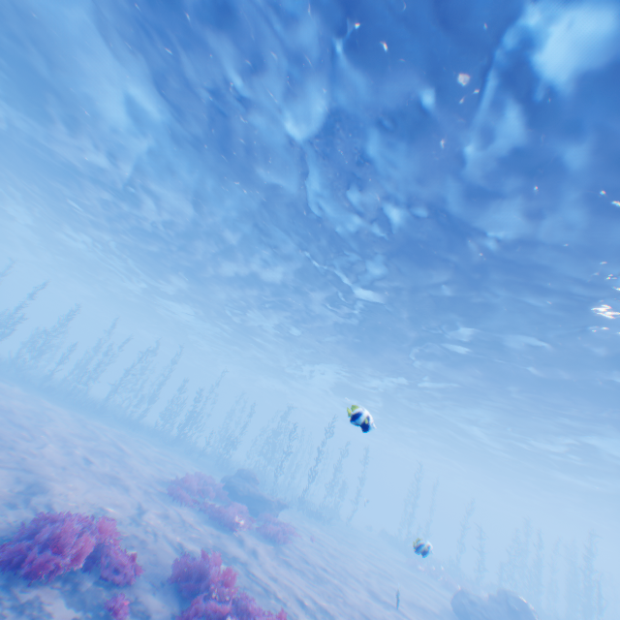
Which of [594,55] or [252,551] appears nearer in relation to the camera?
[594,55]

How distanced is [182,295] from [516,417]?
104ft

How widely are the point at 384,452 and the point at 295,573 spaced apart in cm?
6758

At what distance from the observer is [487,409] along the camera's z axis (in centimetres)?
2481

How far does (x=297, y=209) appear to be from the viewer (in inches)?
551

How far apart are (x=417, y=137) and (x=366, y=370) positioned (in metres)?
22.2

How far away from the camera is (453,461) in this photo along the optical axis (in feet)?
157

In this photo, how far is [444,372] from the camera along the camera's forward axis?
22281 millimetres

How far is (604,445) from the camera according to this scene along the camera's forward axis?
21.8m

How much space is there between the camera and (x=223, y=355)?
164 ft

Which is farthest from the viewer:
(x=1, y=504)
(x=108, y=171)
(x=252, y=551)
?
(x=108, y=171)

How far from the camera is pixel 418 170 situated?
10.1 metres

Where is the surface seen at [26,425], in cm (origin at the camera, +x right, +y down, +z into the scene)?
(-1245, 509, 1362)

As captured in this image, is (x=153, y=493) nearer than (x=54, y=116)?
Yes

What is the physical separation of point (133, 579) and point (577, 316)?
54.8 feet

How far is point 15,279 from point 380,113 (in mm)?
97729

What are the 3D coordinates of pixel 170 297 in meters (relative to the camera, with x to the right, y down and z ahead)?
(-15.37, -1.34, 34.28)

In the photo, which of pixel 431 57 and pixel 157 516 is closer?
pixel 431 57

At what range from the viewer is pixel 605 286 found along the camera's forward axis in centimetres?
1095

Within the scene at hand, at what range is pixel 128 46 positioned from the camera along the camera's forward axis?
34.6 ft

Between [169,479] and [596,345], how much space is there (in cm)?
2134

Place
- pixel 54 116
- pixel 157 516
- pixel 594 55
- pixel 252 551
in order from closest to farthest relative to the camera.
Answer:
pixel 594 55 → pixel 157 516 → pixel 252 551 → pixel 54 116

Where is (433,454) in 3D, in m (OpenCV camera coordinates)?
(19.91, 23.34, 49.97)
